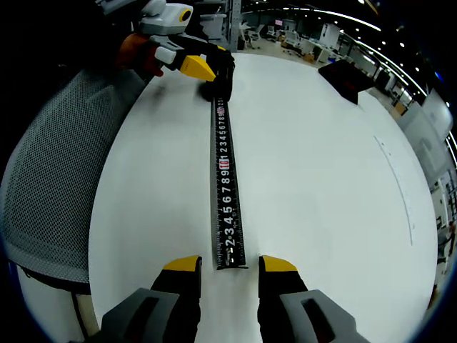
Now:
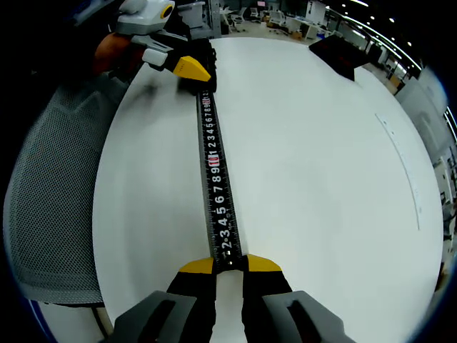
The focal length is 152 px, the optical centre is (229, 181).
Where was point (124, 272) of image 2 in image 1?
[117, 261]
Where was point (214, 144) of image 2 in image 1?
[226, 150]
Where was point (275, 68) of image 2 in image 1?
[285, 87]
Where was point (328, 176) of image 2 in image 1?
[327, 189]
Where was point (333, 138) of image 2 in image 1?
[334, 155]
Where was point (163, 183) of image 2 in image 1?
[172, 178]
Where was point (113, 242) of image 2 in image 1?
[111, 230]
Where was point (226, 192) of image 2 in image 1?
[234, 193]
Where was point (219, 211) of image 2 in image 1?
[226, 210]
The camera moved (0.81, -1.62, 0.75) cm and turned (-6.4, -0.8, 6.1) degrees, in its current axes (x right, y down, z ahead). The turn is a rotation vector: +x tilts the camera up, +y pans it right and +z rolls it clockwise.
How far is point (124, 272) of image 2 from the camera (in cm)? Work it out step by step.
Match in image 1: (117, 261)
Lens distortion: too large to triangulate
Estimated depth ≈ 11.5 cm
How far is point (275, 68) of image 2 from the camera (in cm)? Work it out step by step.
Match in image 1: (285, 87)
Lens distortion: too large to triangulate
Estimated depth ≈ 23.6 cm
